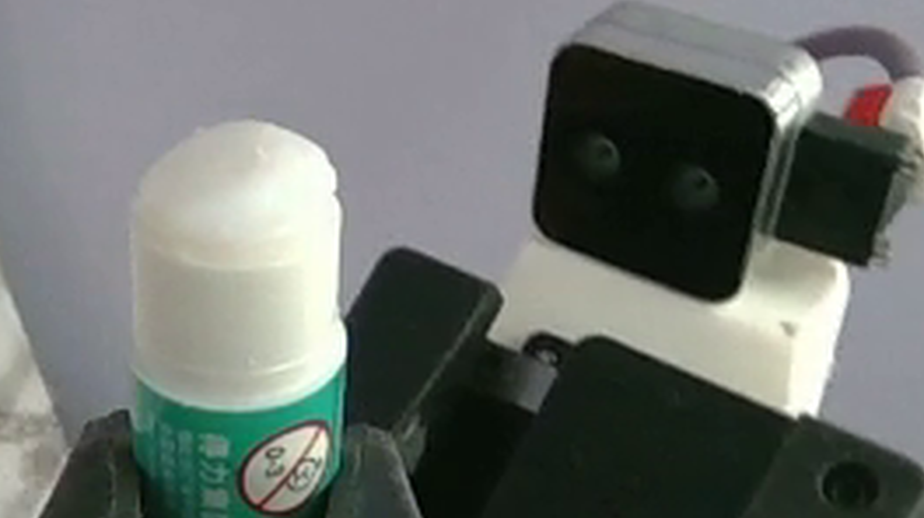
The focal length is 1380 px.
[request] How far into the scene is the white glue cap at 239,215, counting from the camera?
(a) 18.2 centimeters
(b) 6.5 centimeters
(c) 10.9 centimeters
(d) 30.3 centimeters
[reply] (c) 10.9 centimeters
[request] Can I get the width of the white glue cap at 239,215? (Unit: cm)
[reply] 1.7 centimeters
